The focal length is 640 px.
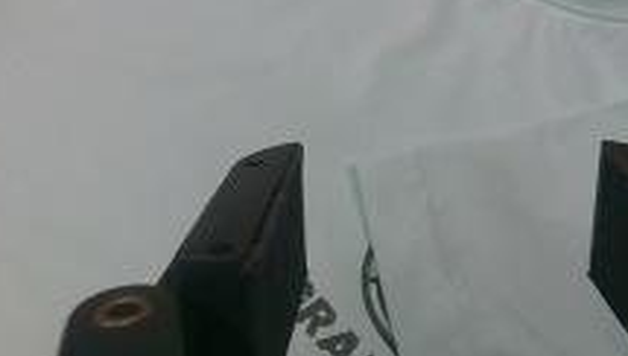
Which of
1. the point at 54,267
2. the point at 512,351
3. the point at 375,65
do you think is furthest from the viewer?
the point at 375,65

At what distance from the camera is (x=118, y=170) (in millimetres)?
190

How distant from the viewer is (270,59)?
8.06 inches

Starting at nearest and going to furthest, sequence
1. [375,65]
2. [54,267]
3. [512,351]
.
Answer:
[512,351] < [54,267] < [375,65]

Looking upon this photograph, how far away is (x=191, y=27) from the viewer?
213 millimetres

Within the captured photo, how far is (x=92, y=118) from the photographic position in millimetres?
199

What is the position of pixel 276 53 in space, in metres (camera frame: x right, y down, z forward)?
(-0.012, -0.040, 0.206)

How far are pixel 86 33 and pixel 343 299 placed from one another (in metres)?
0.122

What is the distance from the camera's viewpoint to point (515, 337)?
15.9 centimetres

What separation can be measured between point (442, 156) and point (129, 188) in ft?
0.295

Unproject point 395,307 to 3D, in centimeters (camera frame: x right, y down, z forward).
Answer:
(2.1, 3.3, 16.4)

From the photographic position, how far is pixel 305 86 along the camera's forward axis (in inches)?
7.83

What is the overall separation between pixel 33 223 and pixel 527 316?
135 millimetres

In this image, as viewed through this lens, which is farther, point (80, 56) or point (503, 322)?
point (80, 56)

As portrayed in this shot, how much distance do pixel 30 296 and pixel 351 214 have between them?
0.281 feet

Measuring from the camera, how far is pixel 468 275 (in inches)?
6.59

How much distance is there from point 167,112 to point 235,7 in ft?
0.148

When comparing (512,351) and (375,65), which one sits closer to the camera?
(512,351)

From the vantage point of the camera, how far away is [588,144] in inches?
7.19

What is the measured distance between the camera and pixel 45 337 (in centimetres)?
17.0

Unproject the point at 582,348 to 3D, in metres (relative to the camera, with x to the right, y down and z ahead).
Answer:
(0.068, 0.044, 0.157)

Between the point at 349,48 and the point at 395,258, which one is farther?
the point at 349,48

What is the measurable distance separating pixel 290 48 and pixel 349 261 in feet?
0.245
